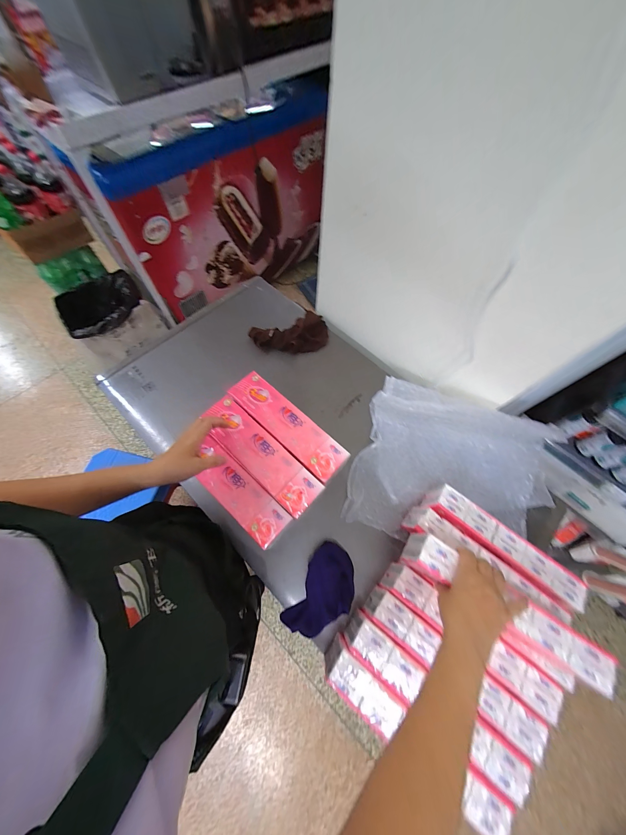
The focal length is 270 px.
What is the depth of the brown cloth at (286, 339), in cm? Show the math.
Opposite edges: (256, 346), (326, 325)
True size ~ 19.8 cm
Size in pixels = sqrt((326 - 256)**2 + (346 - 325)**2) = 73 px
Depth = focal length * true size / size in pixels = 270 * 19.8 / 73 = 73.2 cm
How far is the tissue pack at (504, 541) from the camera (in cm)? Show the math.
Opposite edges: (431, 492), (585, 602)
True size ~ 35.1 cm
Size in pixels = sqrt((585 - 431)**2 + (602 - 492)**2) = 189 px
Depth = focal length * true size / size in pixels = 270 * 35.1 / 189 = 50.1 cm
